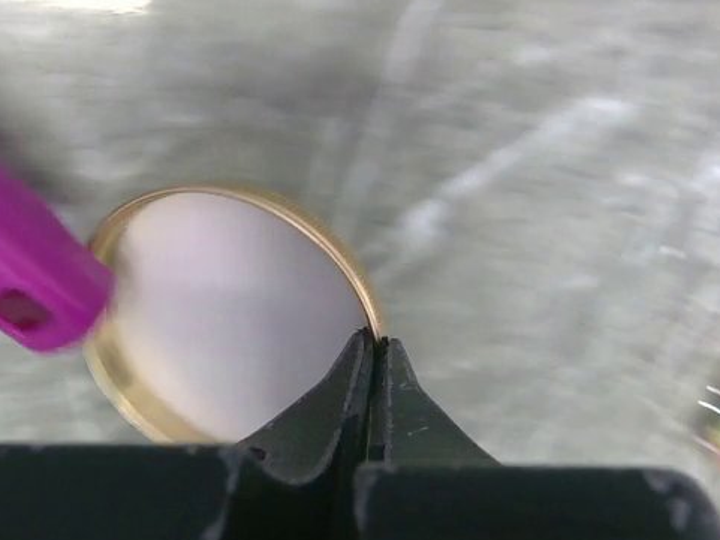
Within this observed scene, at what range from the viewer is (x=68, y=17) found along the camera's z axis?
0.150 metres

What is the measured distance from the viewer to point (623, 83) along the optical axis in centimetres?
20.9

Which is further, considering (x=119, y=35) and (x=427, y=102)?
(x=427, y=102)

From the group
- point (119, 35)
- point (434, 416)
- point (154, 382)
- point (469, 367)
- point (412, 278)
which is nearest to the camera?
point (434, 416)

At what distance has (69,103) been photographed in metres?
0.155

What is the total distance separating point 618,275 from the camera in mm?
237

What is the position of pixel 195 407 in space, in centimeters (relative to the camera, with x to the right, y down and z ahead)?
(-4.8, 4.0, 17.4)

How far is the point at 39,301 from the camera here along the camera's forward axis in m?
0.144

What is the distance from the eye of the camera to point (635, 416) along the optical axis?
0.882 feet

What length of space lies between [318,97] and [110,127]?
0.188 feet

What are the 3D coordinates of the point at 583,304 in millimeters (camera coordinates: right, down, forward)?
(92, 14, 235)

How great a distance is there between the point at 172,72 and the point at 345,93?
4.8 centimetres

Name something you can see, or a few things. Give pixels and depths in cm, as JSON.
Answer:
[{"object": "lid", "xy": [226, 320], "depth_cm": 16.0}]

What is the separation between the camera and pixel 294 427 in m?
0.088

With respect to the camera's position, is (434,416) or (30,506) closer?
(30,506)

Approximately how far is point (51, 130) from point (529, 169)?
0.487ft

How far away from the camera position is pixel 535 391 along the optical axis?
0.241 m

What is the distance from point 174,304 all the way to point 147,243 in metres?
0.018
